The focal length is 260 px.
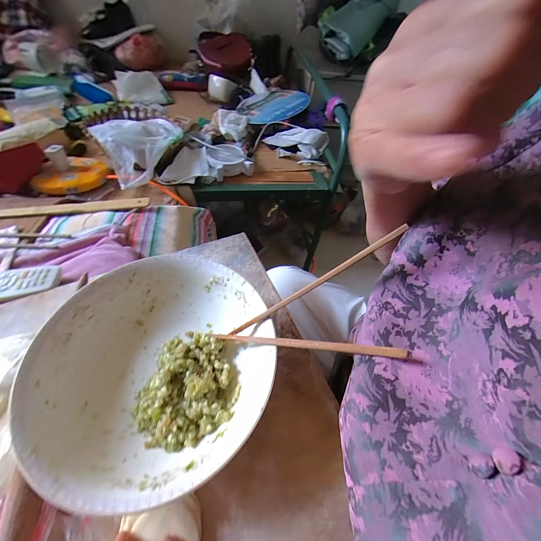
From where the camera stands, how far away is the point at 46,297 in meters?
0.350

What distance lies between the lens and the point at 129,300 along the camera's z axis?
306 millimetres

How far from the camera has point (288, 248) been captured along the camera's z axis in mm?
1118

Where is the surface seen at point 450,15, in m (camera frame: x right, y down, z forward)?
(0.074, -0.105, 0.106)

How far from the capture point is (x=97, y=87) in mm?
1031

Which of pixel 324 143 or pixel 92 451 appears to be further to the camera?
pixel 324 143

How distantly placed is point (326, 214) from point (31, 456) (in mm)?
1220

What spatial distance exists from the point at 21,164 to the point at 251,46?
3.244 ft

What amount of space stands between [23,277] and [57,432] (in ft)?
0.859

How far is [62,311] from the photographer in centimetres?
26.3

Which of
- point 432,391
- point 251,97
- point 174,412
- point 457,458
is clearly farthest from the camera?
point 251,97

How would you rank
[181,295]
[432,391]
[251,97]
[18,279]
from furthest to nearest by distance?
[251,97] → [18,279] → [181,295] → [432,391]

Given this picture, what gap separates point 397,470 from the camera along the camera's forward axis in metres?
0.150

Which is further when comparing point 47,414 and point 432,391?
point 47,414

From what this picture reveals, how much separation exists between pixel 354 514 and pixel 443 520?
4.6 cm

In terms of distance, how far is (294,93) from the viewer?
981 mm

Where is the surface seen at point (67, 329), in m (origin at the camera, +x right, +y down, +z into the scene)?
(-0.207, 0.060, 0.264)

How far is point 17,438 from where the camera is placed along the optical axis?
19.4cm

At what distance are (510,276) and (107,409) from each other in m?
0.359

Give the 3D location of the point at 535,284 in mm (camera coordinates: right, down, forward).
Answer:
(142, 7, 138)

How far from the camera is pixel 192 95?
1091mm

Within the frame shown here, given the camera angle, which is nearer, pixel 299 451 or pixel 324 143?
pixel 299 451

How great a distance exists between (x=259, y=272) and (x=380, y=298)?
202 millimetres
